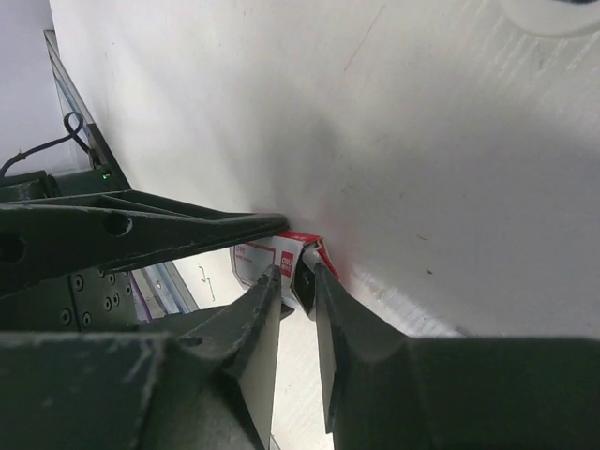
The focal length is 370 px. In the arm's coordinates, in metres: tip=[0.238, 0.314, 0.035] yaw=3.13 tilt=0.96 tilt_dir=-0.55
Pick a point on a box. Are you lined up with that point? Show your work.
Box: at (292, 250)
Spot straight below the gripper: (306, 266)
Gap right in the picture ≈ -0.009 m
Gap up in the picture ≈ 0.004 m
Picture right, in the arm's axes = (cos(yaw), sin(yaw)) = (cos(3.13), sin(3.13)) = (-1.000, 0.012)
Picture up, in the arm's axes = (-sin(yaw), cos(yaw)) = (-0.012, -1.000)
Move = gap right × picture right + gap up × picture up = -0.009 × (-1.000, 0.012) + 0.004 × (-0.012, -1.000) = (0.009, -0.004) m
Target = tip + move = (0.238, 0.314) + (0.009, -0.004) = (0.247, 0.310) m
Distance to move = √(0.009² + (-0.004)²) = 0.010 m
Lined up (within 0.02 m)? 0.010 < 0.02, so yes
